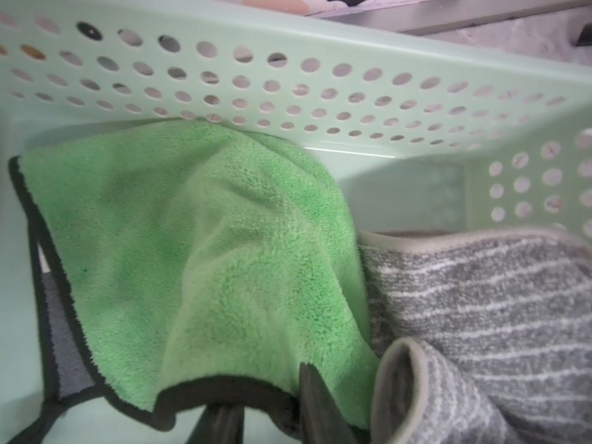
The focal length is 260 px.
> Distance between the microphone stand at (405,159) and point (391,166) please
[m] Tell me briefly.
There isn't a microphone stand in this view.
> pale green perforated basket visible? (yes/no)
yes
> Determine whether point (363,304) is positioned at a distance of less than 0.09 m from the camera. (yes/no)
no
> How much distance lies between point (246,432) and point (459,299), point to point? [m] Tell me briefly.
Close to 0.138 m.
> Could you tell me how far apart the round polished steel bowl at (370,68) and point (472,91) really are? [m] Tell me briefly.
The camera can't see the round polished steel bowl from here.
